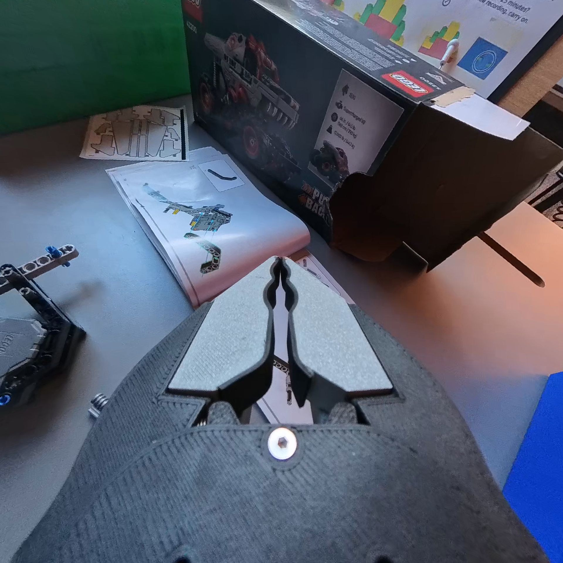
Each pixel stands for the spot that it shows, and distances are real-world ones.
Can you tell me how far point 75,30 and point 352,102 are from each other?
0.897 feet

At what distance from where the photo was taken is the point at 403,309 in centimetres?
24.3

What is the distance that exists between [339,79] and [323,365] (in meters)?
0.197

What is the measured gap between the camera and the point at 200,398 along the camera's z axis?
6.3 centimetres

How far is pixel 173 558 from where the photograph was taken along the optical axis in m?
0.036

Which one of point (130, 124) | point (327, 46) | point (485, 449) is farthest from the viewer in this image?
point (130, 124)

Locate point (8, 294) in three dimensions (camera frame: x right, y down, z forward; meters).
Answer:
(-0.204, 0.010, 0.176)

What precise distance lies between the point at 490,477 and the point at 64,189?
1.115 feet

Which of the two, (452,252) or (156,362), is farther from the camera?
(452,252)

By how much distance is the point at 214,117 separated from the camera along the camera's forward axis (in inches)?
11.44

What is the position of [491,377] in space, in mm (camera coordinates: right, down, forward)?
(199, 91, 224)

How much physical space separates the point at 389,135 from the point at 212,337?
0.177 m

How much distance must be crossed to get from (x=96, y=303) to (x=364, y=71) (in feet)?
0.841

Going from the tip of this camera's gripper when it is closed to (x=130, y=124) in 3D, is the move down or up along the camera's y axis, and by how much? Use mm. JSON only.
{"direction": "up", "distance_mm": 183}

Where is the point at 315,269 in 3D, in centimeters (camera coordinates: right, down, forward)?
(3.5, -1.2, 24.1)

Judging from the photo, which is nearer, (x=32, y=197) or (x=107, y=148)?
(x=32, y=197)

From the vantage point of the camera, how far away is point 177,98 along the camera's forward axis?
0.343 metres

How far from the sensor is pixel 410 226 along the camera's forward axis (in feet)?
0.890

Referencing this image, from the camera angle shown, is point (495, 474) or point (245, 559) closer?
point (245, 559)

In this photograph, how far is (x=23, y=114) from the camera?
0.798 ft

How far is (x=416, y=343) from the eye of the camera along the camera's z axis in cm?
22.6

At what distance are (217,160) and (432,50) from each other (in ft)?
0.843

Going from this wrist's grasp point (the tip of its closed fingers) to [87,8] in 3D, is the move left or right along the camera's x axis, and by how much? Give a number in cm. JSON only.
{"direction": "left", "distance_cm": 17.9}

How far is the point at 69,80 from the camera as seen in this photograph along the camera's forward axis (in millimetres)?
247

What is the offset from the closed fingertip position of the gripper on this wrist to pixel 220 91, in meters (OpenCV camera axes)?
(-0.066, -0.194, 0.107)

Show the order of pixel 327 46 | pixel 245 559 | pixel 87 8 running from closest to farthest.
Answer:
pixel 245 559 < pixel 327 46 < pixel 87 8

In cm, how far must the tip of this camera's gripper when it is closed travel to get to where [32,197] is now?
24.9
